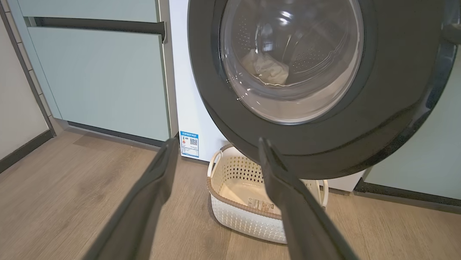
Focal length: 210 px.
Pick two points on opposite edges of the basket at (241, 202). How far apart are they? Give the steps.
True size ~ 25.6 cm
Edges: (218, 150), (258, 238)
Size in pixels = sqrt((258 - 218)**2 + (238 - 150)**2) = 97 px
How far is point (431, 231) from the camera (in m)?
0.585
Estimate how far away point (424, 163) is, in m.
0.547
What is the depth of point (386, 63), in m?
0.233
